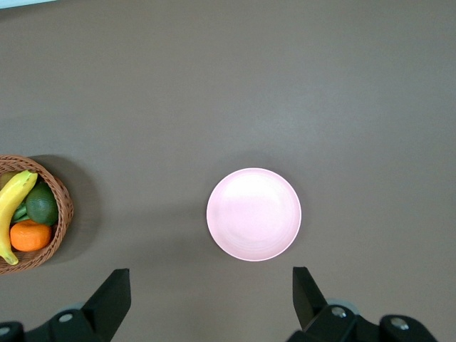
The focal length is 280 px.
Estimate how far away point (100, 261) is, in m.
0.621
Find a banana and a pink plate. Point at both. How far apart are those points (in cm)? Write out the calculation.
Banana: pixel (19, 185), depth ≈ 53.3 cm
Pink plate: pixel (254, 206), depth ≈ 58.4 cm
Offset across the image ≈ 46.4 cm
Depth offset = 58.4 - 53.3 = 5.1 cm
Straight-line distance = sqrt(offset across the image^2 + depth offset^2) = sqrt(46.4^2 + 5.1^2) = 46.7 cm
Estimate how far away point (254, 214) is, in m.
0.585
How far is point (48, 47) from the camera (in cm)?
60.7
